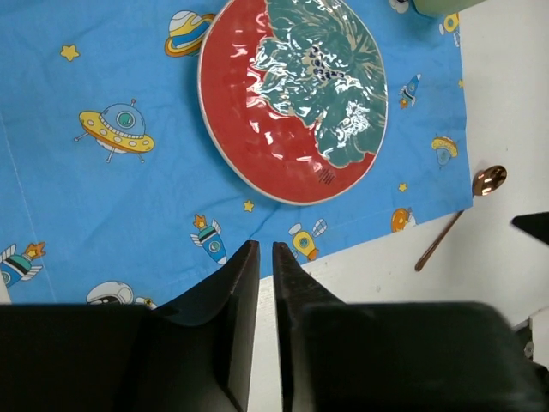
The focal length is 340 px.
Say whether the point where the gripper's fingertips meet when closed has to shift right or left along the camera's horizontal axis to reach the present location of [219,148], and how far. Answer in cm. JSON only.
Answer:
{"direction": "left", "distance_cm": 4.6}

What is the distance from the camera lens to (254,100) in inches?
12.54

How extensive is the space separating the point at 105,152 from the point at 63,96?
0.167ft

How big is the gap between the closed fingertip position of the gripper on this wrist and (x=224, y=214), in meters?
0.183

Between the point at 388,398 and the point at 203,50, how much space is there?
1.008 feet

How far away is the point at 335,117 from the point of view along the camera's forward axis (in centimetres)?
36.2

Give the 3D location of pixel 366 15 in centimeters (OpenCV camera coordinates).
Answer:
(10.3, -22.4, 38.2)

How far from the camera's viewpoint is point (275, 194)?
326mm

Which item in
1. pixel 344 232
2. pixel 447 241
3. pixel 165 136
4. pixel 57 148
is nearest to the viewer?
pixel 57 148

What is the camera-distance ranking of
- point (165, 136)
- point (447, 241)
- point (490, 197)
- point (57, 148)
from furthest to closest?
point (490, 197)
point (447, 241)
point (165, 136)
point (57, 148)

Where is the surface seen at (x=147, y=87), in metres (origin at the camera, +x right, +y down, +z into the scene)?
(-0.111, -0.106, 0.285)

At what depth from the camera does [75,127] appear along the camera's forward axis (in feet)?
0.866

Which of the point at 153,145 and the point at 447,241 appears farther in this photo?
the point at 447,241

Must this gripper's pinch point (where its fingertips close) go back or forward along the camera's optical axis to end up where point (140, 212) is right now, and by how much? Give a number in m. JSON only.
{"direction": "forward", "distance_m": 0.142}

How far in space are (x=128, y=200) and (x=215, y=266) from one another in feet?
0.332

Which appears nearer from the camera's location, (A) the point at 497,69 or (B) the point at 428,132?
(B) the point at 428,132

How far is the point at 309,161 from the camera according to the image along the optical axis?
0.350 m

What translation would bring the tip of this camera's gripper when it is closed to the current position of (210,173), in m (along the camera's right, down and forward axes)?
(-0.056, -0.051, 0.166)

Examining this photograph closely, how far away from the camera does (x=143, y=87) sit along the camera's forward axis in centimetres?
28.3

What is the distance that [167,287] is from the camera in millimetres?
308

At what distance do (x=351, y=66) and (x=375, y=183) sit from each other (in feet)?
0.451

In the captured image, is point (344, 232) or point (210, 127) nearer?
point (210, 127)

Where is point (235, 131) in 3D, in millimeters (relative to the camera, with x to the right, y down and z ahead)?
(-38, -73, 309)

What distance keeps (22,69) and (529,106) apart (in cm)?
68.1

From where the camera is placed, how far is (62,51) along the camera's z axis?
10.10 inches

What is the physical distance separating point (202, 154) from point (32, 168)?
0.434 ft

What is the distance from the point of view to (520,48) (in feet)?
1.714
